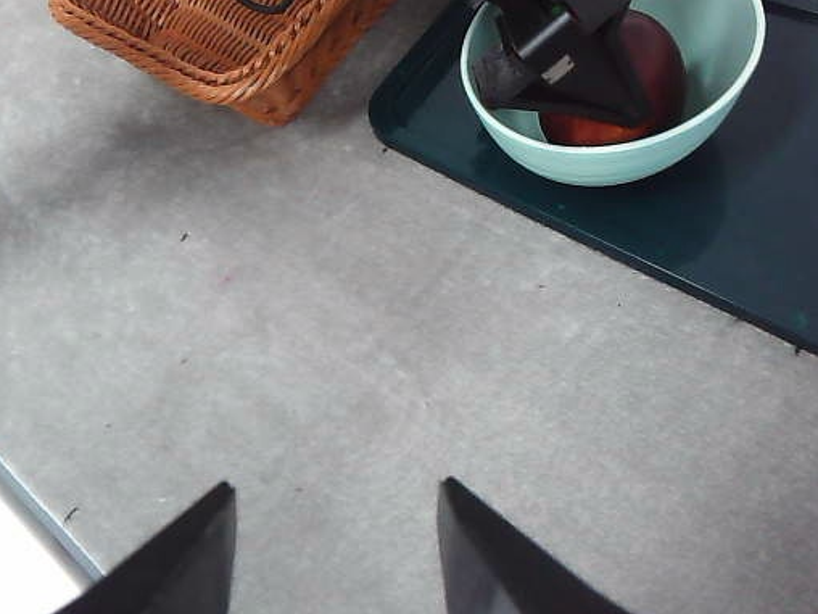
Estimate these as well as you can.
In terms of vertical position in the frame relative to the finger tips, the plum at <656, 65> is further up.
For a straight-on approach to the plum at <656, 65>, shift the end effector 13.1 centimeters right and 6.5 centimeters up.
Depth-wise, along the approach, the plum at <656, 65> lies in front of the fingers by 21.3 centimeters.
